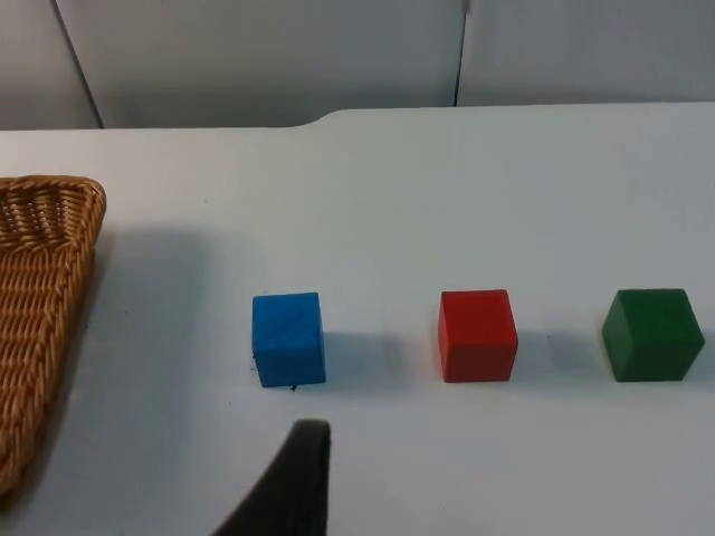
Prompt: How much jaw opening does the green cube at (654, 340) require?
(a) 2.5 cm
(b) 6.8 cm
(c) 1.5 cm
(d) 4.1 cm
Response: b

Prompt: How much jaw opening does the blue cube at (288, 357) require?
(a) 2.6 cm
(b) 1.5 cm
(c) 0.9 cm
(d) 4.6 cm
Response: d

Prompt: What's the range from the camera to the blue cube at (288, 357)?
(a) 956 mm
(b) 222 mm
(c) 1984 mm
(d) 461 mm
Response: d

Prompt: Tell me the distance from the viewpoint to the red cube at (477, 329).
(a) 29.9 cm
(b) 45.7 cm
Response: b

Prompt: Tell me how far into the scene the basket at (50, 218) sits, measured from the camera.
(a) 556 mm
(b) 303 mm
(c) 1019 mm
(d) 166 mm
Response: a

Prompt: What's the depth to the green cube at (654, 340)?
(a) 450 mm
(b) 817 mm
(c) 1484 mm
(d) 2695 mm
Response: a

